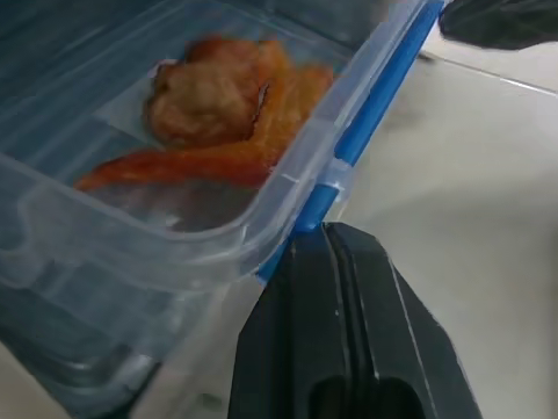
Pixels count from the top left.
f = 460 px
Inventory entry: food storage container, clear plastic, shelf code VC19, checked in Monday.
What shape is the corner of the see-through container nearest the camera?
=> It is rounded.
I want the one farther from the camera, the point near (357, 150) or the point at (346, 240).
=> the point near (357, 150)
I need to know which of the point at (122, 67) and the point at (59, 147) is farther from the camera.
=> the point at (122, 67)
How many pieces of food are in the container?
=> Just one.
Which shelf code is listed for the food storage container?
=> VC19
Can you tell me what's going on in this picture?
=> A dark gripper is at the blue-trimmed edge of a clear plastic container holding a piece of browned, orange-red food that looks like a cooked chicken wing.
